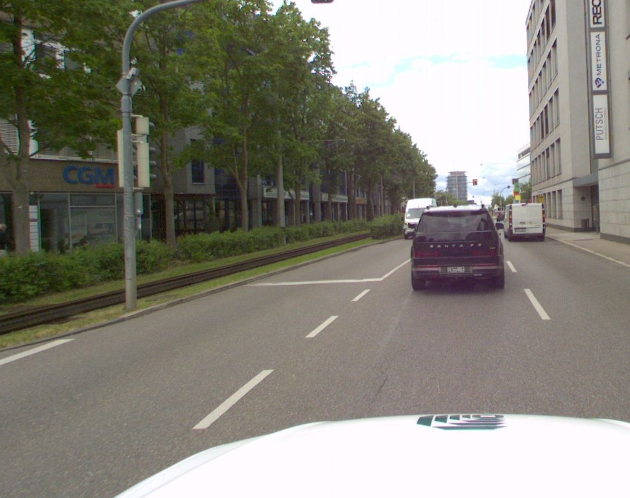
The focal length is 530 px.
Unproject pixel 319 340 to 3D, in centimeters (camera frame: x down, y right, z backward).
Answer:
(111, 12, -691)

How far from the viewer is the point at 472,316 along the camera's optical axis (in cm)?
758

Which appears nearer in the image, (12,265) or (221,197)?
(12,265)

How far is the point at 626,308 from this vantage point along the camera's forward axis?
7.22 meters

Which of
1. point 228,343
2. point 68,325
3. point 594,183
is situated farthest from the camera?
point 594,183

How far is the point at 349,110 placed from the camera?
143 ft

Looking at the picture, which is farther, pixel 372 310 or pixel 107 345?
pixel 372 310

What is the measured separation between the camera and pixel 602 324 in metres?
6.50

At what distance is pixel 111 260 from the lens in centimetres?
1753

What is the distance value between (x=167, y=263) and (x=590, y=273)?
14.2m

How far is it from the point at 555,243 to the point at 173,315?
18.7 metres

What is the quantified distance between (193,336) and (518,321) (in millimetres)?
4483

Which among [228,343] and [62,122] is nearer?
[228,343]

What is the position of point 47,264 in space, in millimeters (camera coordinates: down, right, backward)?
(297, -6105, -14972)

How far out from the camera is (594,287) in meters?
9.41

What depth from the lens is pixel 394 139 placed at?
57432 millimetres

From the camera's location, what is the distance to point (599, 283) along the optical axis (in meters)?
9.88

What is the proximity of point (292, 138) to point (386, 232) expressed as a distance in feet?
27.2

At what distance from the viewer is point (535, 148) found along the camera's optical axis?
4770 centimetres

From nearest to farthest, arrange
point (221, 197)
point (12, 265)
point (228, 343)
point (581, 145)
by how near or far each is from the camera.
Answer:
point (228, 343) < point (12, 265) < point (581, 145) < point (221, 197)

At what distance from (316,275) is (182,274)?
5655mm

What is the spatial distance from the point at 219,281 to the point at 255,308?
5.88 meters

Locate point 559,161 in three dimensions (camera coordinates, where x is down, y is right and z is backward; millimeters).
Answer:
(-6125, 17461, -34897)
